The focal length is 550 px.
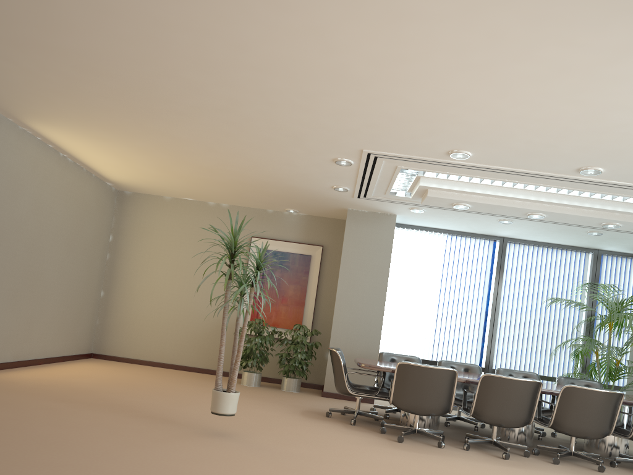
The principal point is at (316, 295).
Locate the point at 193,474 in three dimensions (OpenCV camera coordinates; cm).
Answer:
(-83, 120, 367)

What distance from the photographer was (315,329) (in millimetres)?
9077

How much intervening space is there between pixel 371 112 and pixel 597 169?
2.42 m

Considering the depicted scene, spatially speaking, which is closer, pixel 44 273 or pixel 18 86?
pixel 18 86

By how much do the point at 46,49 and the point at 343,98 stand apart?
2464 millimetres

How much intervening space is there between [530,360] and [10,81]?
27.7 ft

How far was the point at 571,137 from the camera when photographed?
4.80m

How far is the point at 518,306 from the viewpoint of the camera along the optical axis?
370 inches

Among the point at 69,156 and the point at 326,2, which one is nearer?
the point at 326,2

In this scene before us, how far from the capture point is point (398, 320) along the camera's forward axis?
31.1 feet

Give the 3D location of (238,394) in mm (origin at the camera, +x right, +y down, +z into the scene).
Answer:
(-708, 900, 4939)

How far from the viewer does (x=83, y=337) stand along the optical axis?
9.24 metres

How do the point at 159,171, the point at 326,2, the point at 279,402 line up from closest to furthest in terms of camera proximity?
the point at 326,2 < the point at 279,402 < the point at 159,171

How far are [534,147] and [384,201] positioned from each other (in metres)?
2.98

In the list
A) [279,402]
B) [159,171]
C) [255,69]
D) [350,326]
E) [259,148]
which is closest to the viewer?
[255,69]

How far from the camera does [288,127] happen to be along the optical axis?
5484 millimetres

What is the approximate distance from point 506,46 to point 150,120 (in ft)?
12.6

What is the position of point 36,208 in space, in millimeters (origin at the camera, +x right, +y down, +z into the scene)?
(-3760, -1174, 7328)

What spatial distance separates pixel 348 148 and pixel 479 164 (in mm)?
1409

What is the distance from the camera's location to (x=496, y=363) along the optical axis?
30.6 ft

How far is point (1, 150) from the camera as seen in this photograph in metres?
6.43

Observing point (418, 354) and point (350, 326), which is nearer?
point (350, 326)

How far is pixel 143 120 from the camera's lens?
5.87 meters
